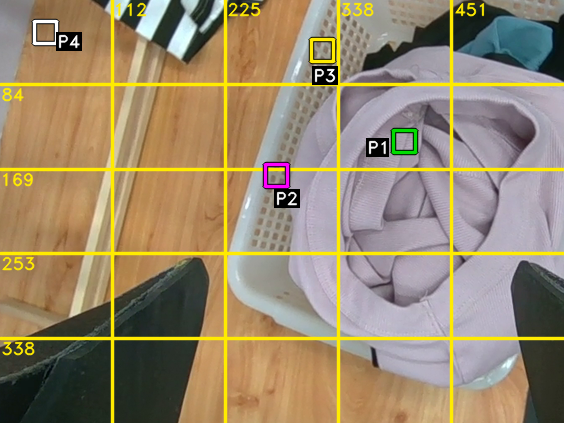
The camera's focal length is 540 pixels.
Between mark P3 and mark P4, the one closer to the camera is mark P3.
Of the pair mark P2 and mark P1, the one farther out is mark P2.
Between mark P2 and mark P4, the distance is 17.8 in.
